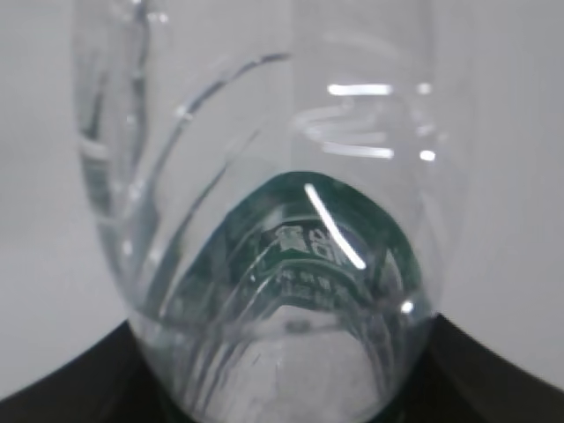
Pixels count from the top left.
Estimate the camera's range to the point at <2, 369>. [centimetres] 31.1
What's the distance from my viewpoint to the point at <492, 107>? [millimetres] 345
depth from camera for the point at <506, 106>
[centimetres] 34.4
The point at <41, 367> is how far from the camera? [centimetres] 35.0
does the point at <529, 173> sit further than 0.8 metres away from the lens Nope.
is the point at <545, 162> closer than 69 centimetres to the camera Yep.
